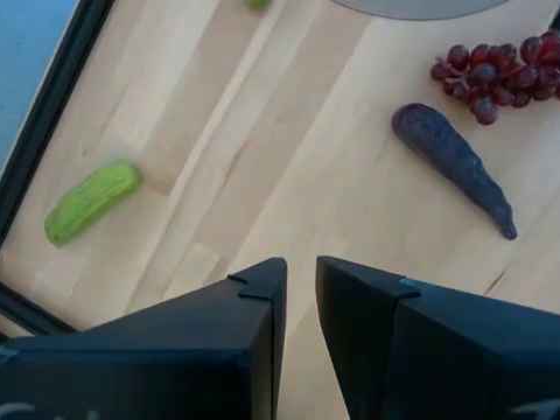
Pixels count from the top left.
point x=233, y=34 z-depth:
38 centimeters.
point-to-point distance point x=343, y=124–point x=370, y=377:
33 centimeters.
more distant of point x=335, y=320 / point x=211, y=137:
Point x=211, y=137.
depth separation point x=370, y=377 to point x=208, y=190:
32 centimeters.
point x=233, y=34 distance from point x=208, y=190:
16 centimeters.
